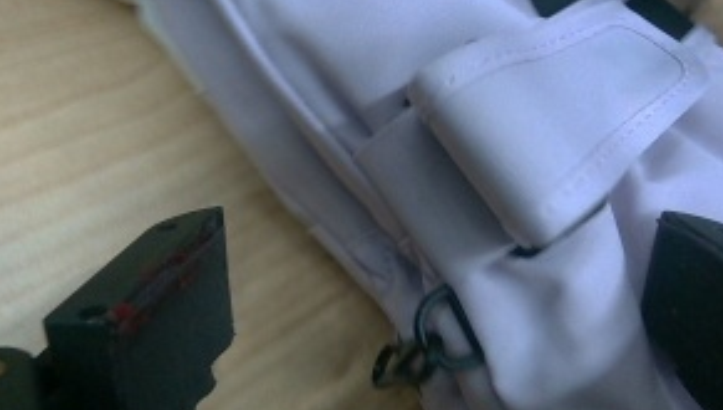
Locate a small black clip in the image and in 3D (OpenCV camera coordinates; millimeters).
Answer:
(426, 341), at (11, 22, 87)

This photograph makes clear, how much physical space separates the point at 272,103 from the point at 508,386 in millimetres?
69

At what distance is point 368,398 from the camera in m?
0.116

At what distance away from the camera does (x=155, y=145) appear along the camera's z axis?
13.0cm

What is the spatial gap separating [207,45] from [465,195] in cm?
6.9

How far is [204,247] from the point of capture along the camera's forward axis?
0.287 ft

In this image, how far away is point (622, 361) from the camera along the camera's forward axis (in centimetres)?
8.2

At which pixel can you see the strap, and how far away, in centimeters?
[555, 123], 8.3 centimeters

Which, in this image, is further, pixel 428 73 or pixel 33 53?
pixel 33 53

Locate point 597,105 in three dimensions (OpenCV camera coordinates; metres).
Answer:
(0.038, -0.016, 0.085)

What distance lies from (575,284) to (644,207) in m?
0.025

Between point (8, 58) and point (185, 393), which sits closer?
point (185, 393)

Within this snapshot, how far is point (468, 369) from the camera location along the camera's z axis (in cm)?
8.5

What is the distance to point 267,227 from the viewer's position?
12.6cm

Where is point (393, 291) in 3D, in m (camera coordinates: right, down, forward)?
(0.006, 0.016, 0.098)

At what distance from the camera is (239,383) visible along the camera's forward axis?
4.38 inches

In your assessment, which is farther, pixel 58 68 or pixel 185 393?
pixel 58 68

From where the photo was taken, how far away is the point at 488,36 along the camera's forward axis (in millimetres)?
97
